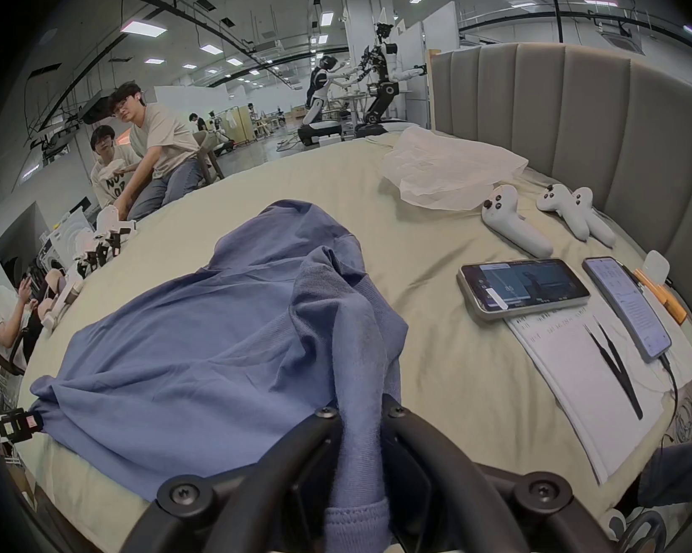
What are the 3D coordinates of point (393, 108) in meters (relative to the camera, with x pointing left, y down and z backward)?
(-0.740, -2.901, -3.415)

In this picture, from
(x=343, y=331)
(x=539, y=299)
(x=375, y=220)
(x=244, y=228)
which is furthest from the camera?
(x=375, y=220)

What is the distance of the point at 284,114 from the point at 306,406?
7.09 meters

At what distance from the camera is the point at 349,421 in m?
0.09

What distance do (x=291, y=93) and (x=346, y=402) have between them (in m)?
7.13

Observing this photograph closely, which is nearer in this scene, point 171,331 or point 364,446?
point 364,446

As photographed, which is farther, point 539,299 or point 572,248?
point 572,248

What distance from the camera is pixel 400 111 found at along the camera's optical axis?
11.208 ft

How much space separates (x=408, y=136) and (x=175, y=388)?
0.52m

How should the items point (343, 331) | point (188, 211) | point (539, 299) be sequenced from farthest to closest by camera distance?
point (188, 211) → point (539, 299) → point (343, 331)

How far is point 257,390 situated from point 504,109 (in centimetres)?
79.3

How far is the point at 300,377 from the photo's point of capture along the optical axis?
156 millimetres

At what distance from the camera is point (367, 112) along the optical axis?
2219 mm

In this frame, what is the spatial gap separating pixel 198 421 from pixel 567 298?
1.183 feet

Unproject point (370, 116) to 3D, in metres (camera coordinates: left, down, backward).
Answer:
(-0.226, -1.713, -2.189)

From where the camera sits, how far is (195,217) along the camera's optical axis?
559 mm

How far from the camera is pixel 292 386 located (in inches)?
6.12

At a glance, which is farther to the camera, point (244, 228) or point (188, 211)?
point (188, 211)

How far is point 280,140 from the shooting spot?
454.5cm

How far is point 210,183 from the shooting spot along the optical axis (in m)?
1.21

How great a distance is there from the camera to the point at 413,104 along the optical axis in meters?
3.03

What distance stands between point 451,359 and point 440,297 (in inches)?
2.67

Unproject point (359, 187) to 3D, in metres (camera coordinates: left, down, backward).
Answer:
(-0.024, -0.178, -0.455)
